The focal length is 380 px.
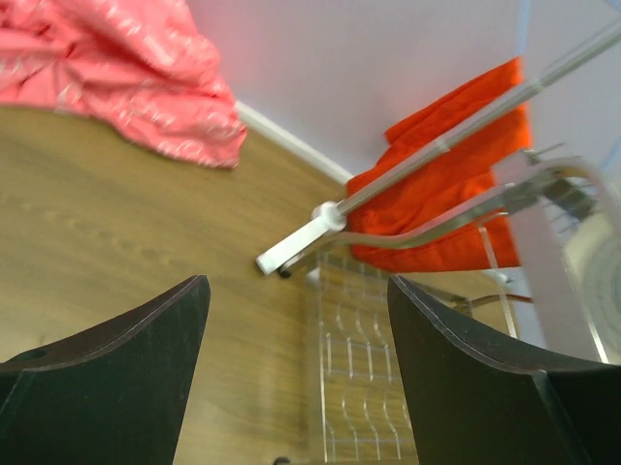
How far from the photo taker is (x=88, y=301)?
410 mm

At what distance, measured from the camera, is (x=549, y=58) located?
22.07 inches

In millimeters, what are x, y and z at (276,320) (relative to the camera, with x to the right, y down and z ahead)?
(-53, 118, 541)

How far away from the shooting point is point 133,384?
0.09 metres

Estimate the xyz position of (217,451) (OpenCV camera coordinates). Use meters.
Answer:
(-0.107, 0.241, 0.423)

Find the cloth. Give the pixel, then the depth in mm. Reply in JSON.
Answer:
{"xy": [457, 185], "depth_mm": 511}

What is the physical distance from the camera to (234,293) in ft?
1.71

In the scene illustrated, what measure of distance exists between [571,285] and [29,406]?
298 millimetres

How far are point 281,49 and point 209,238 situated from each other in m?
0.32

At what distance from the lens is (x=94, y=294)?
41.6cm

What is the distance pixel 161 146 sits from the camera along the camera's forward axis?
525 millimetres

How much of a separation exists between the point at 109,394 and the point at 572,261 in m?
0.29

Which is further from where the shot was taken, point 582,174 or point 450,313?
point 582,174

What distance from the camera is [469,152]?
50.7cm

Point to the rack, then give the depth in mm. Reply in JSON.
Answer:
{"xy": [369, 368], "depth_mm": 604}

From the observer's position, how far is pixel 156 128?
0.51 meters

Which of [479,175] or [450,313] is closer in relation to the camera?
[450,313]

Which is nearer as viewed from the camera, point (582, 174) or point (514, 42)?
point (582, 174)

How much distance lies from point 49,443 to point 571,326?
0.29m
